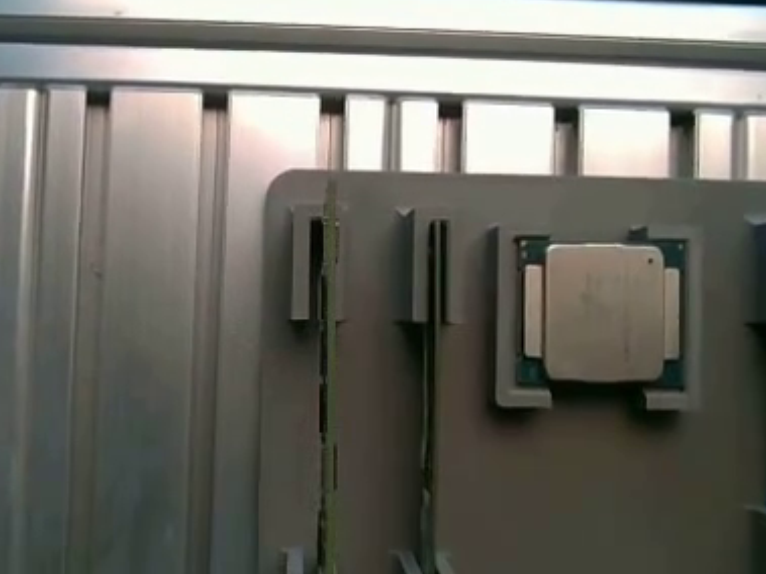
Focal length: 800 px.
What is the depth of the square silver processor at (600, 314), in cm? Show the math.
True size ≈ 4.3 cm
Edges: (526, 314), (665, 314)
Size in pixels = 665 - 526 = 139 px
Distance from the camera = focal length · true size / size in pixels = 800 · 4.3 / 139 = 24.7 cm
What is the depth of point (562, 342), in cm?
24.4
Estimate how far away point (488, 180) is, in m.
0.262
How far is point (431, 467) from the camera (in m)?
0.245
